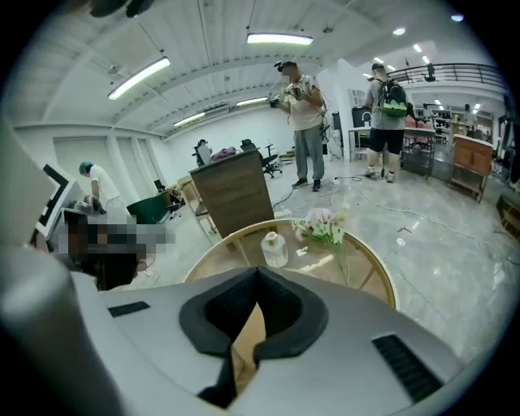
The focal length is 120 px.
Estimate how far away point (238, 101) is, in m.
3.588
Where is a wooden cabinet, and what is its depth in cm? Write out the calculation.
Location: (235, 192)
Opposite edges: (204, 205), (265, 182)
Size in pixels = sqrt((265 - 204)**2 + (205 - 182)**2) = 65 px
Physical size ~ 45.9 cm
Depth = focal length * physical size / size in pixels = 120 * 45.9 / 65 = 84.7 cm
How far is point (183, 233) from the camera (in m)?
1.609
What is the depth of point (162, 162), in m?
3.837
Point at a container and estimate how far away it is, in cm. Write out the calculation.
Location: (275, 249)
Opposite edges: (263, 253), (286, 246)
Size in pixels = sqrt((286 - 263)**2 + (253 - 246)**2) = 24 px
Physical size ~ 6.6 cm
Depth = focal length * physical size / size in pixels = 120 * 6.6 / 24 = 33.0 cm
